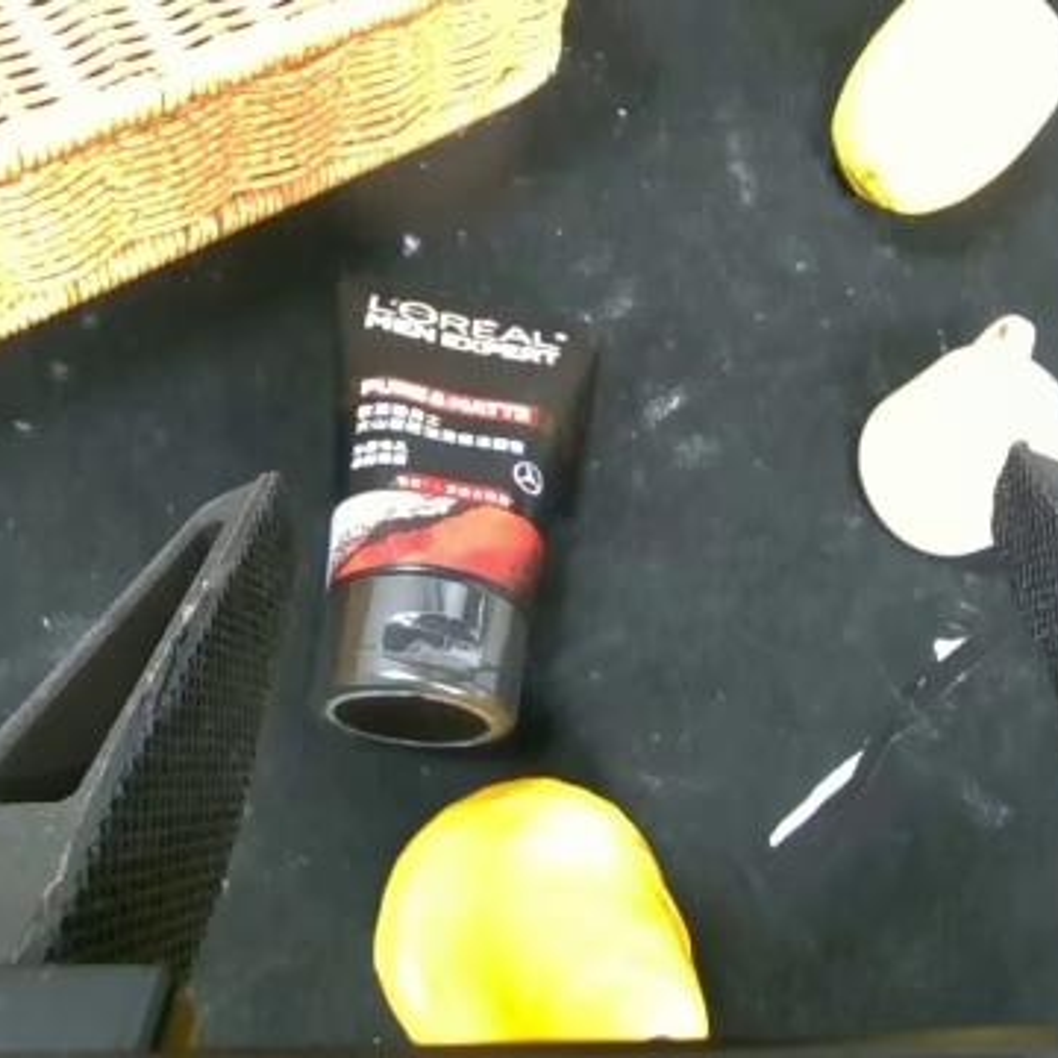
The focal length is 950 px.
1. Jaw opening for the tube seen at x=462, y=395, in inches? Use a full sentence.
The width across the tube seen at x=462, y=395 works out to 2.0 in.
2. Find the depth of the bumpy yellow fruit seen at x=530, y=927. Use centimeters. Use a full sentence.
The z-distance from the camera to the bumpy yellow fruit seen at x=530, y=927 is 18.4 cm.
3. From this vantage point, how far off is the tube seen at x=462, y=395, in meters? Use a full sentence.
From the viewpoint of this photo, the tube seen at x=462, y=395 is 0.250 m away.
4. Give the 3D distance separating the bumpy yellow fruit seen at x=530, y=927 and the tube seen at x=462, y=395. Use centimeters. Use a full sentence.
The actual distance between the bumpy yellow fruit seen at x=530, y=927 and the tube seen at x=462, y=395 is close to 13.2 cm.
